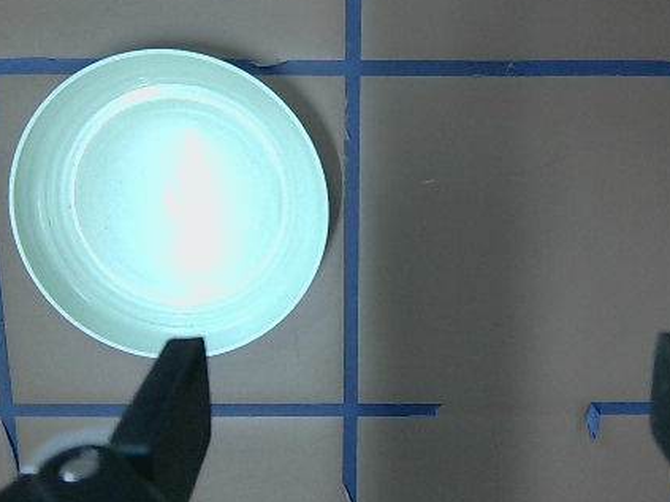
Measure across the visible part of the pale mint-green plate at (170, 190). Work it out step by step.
True size ≈ 19.4 cm
Opposite edges: (10, 202), (327, 202)
Apparent size = 327 - 10 = 317 px
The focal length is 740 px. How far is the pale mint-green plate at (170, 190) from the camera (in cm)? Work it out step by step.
Depth = focal length * true size / apparent size = 740 * 19.4 / 317 = 45.3 cm
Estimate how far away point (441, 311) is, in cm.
49.8
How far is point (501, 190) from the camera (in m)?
0.48
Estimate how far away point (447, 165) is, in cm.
47.7
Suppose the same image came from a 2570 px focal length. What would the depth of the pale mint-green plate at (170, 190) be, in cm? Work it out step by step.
Depth = focal length * true size / apparent size = 2570 * 19.4 / 317 = 157.3 cm
